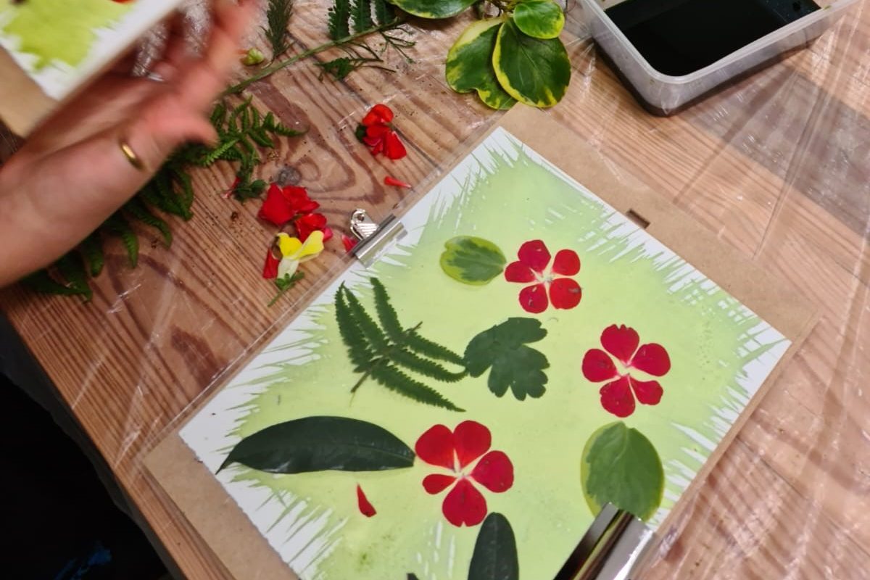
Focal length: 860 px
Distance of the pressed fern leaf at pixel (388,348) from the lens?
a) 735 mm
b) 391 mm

b

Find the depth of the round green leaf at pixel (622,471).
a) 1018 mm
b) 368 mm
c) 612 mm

b

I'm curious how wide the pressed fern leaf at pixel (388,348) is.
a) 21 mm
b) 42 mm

b

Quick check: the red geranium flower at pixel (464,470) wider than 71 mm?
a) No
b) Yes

a

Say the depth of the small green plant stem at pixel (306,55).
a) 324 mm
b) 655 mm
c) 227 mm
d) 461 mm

d

